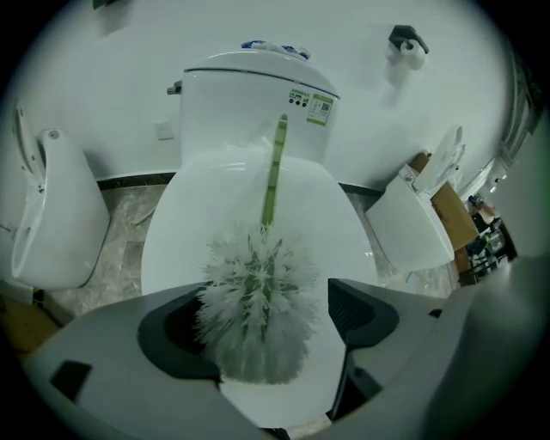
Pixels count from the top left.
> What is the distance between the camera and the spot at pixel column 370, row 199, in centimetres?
112.5
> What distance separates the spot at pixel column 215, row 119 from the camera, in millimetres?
272
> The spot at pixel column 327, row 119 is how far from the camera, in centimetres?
28.0
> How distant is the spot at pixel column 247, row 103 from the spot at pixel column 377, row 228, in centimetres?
121.7
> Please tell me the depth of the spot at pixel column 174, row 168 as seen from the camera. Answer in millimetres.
610
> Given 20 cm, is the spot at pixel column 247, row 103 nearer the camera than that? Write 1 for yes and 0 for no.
0
